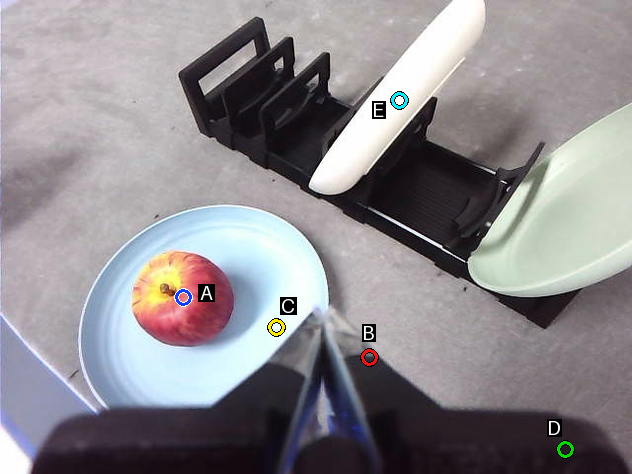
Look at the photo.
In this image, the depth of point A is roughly 31.9 cm.
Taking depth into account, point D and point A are 29.6 cm apart.
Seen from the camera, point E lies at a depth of 27.7 cm.
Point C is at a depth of 36.6 cm.
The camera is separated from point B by 9.9 cm.
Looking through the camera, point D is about 5.3 cm away.
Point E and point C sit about 20.2 cm from each other.
